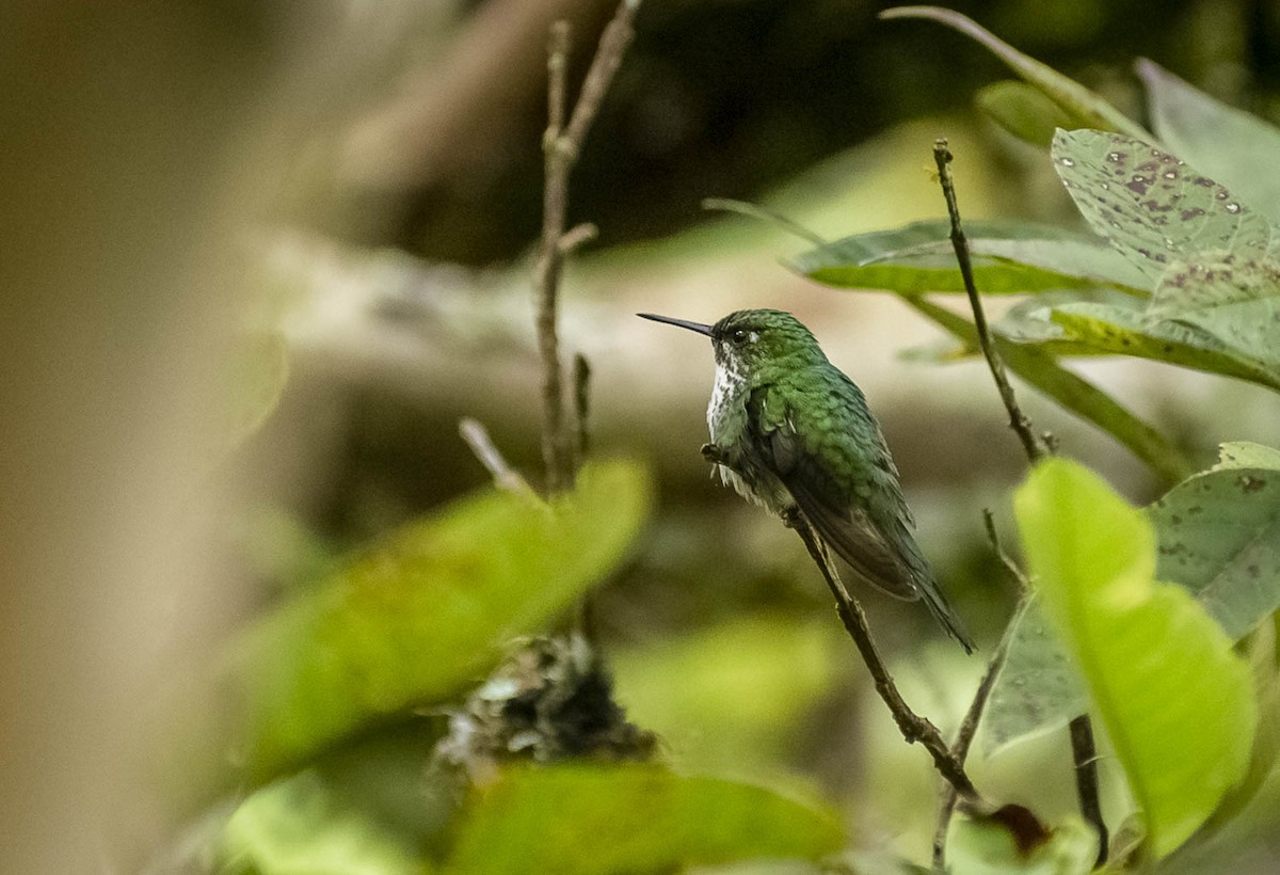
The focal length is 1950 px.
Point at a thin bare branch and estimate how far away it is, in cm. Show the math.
Position in the image: (979, 314)
Edge pixels: (933, 145), (1033, 463)
Apparent size = sqrt((1033 - 933)**2 + (463 - 145)**2) = 333 px
Actual size ~ 6.0 cm
Depth = focal length * actual size / apparent size = 1950 * 6.0 / 333 = 35.1 cm
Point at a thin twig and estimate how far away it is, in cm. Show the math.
Position in the image: (1036, 452)
Edge pixels: (943, 140), (1102, 857)
Apparent size = sqrt((1102 - 943)**2 + (857 - 140)**2) = 734 px
Actual size ~ 13.6 cm
Depth = focal length * actual size / apparent size = 1950 * 13.6 / 734 = 36.1 cm
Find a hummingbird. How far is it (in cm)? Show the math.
Position in the image: (813, 451)
Edge pixels: (649, 313), (966, 651)
Apparent size = sqrt((966 - 649)**2 + (651 - 313)**2) = 463 px
Actual size ~ 8.8 cm
Depth = focal length * actual size / apparent size = 1950 * 8.8 / 463 = 37.1 cm
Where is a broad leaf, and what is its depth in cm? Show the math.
Position in the image: (415, 617)
Edge pixels: (185, 754), (649, 482)
Apparent size = sqrt((649 - 185)**2 + (754 - 482)**2) = 538 px
Actual size ~ 9.9 cm
Depth = focal length * actual size / apparent size = 1950 * 9.9 / 538 = 35.9 cm
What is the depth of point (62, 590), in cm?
30.0
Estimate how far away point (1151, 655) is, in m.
0.30
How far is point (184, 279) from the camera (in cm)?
30.8
